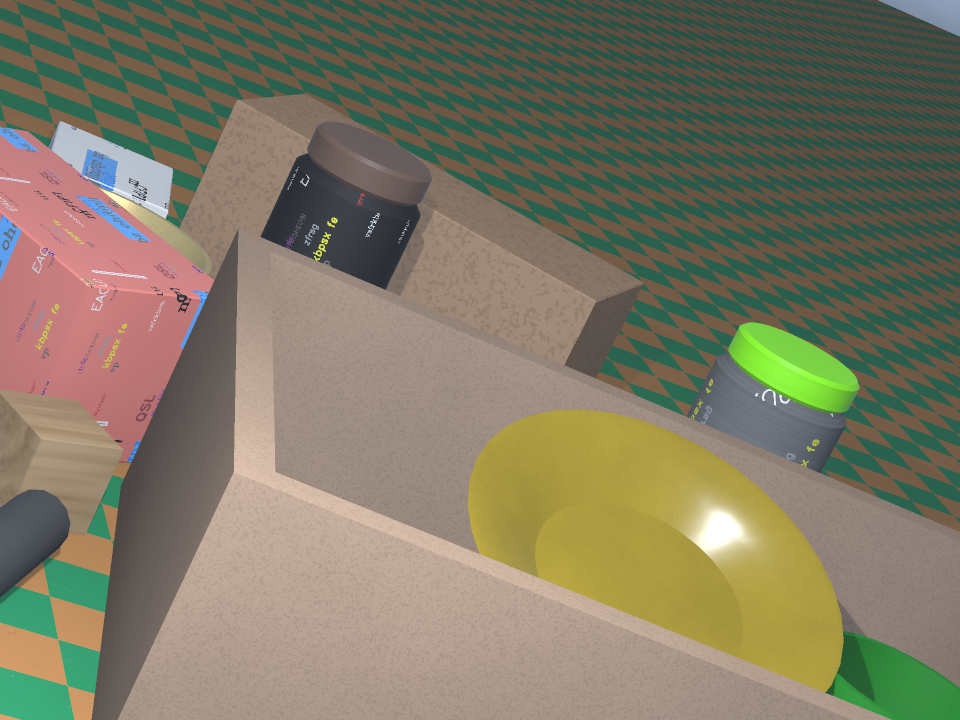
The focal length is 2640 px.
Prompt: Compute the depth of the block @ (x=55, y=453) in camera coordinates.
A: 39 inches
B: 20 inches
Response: A

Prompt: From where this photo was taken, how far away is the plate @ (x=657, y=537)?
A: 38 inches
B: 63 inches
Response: A

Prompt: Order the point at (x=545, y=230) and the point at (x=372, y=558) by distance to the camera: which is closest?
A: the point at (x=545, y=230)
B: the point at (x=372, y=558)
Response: B

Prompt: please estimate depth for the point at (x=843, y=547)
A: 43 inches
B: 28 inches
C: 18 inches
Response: A

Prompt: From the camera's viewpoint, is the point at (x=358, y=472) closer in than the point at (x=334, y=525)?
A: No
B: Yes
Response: A

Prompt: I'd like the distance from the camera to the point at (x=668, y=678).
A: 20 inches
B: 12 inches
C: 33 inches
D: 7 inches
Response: C

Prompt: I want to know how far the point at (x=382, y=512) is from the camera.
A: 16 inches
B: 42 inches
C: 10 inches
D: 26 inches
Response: B

